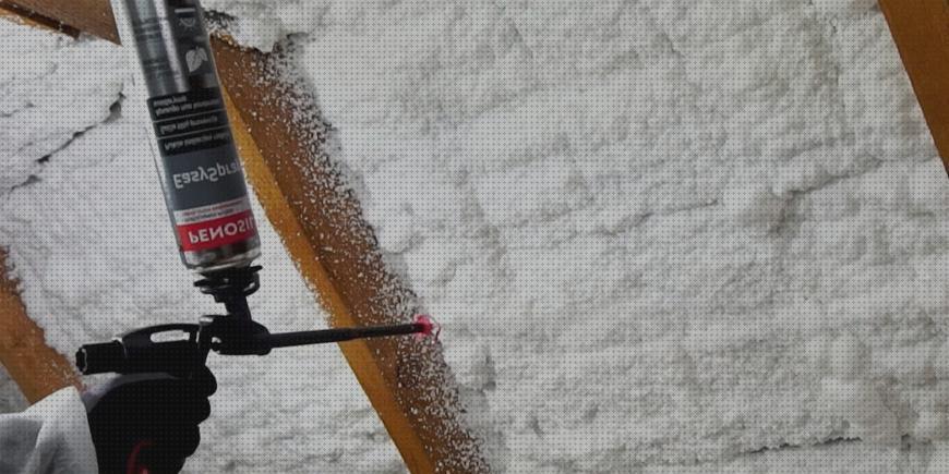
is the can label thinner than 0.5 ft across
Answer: Yes.
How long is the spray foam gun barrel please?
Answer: 1.0 ft.
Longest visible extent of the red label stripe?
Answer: 0.2 ft.
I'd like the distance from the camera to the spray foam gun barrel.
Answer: 4.2 ft.
